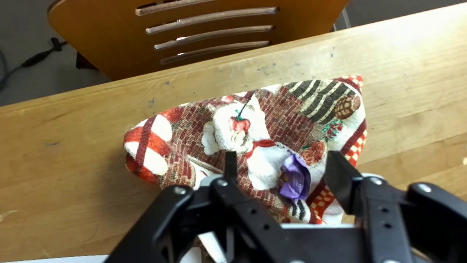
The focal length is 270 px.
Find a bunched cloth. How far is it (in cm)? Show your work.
Pixel: (190, 131)
Edge pixels: (131, 172), (362, 147)
Size in the image = sqrt((362 - 131)^2 + (172 - 147)^2) = 232 px
True size ≈ 25.4 cm
Distance = focal length * true size / size in the image = 270 * 25.4 / 232 = 29.6 cm
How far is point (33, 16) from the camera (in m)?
1.07
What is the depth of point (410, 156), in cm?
38.3
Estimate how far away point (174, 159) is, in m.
0.28
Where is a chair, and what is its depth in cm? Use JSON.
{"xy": [204, 33], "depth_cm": 43.5}
